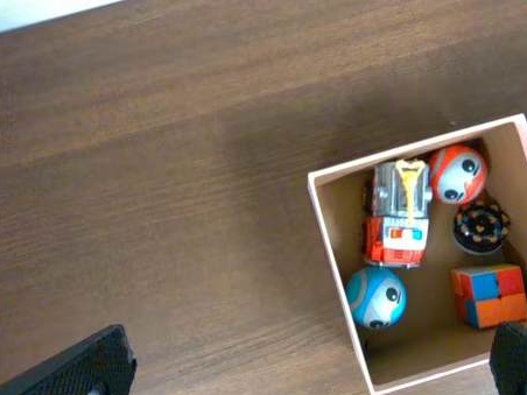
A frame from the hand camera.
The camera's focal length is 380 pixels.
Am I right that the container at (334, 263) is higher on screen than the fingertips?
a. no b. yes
b. yes
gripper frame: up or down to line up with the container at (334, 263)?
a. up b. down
b. down
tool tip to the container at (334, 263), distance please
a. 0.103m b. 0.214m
b. 0.214m
